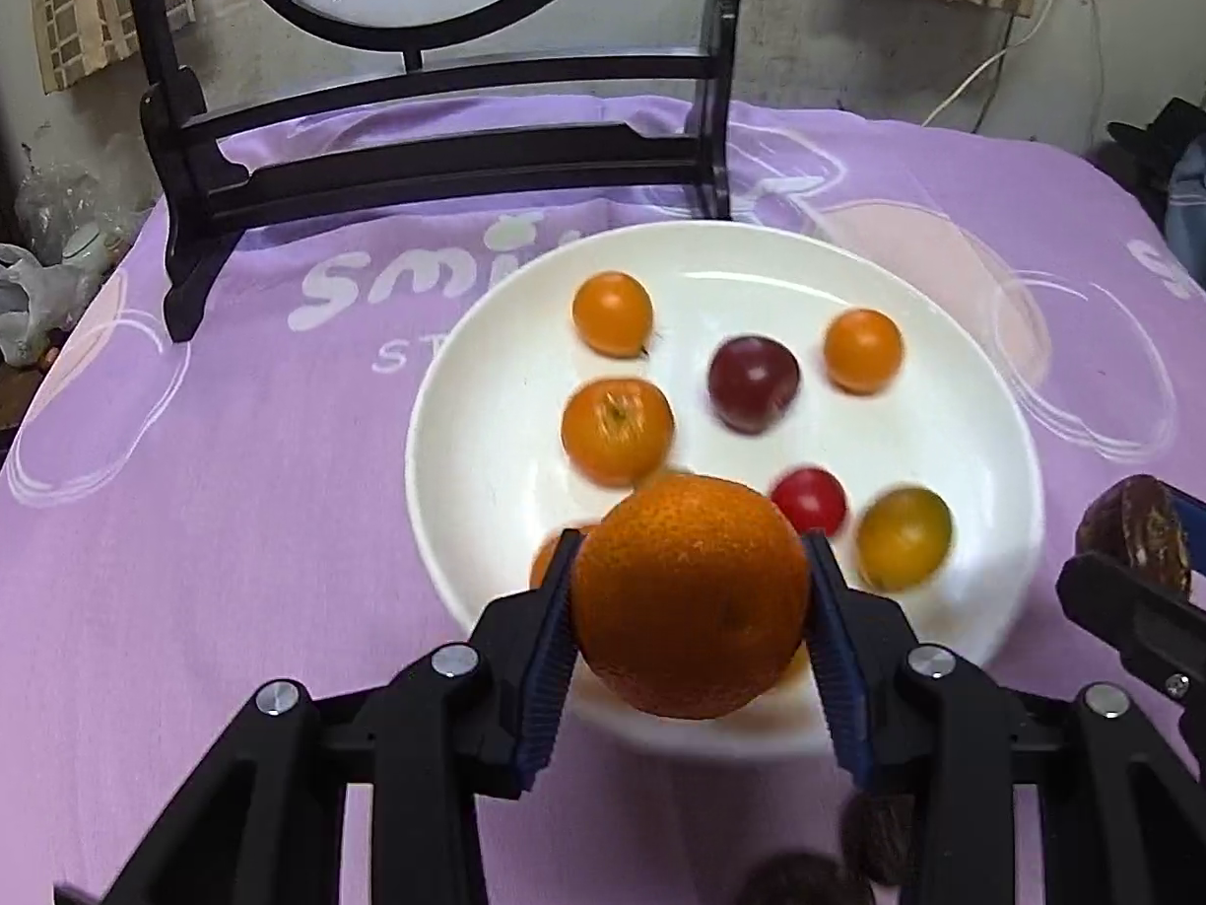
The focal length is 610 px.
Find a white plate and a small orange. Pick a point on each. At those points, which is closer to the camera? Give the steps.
White plate: at (489, 476), depth ~ 23.0 cm
Small orange: at (860, 338), depth ~ 26.2 cm
Depths: 23.0 < 26.2
Answer: white plate
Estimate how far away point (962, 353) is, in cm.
27.3
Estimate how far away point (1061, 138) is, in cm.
101.3
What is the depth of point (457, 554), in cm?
19.1
